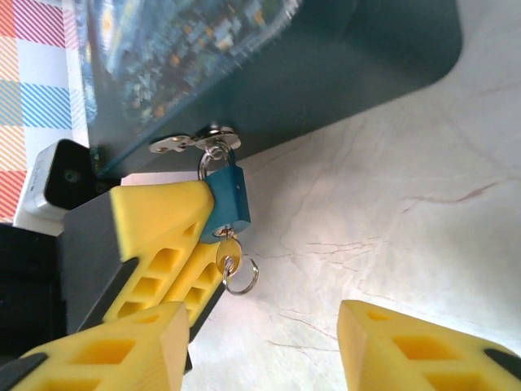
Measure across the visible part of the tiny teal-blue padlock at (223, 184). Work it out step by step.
Real size ≈ 3.6 cm
Edges: (223, 144), (225, 238)
Size in the image = √((225 − 223)² + (238 − 144)²) = 94 px
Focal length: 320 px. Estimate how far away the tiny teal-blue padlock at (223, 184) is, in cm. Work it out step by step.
Depth = focal length × real size ÷ size in the image = 320 × 3.6 ÷ 94 = 12.3 cm
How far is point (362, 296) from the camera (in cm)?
13.6
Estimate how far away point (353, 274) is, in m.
0.138
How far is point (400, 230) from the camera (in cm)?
12.1
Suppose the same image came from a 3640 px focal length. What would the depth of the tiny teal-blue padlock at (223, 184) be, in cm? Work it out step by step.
Depth = focal length × real size ÷ size in the image = 3640 × 3.6 ÷ 94 = 139.4 cm
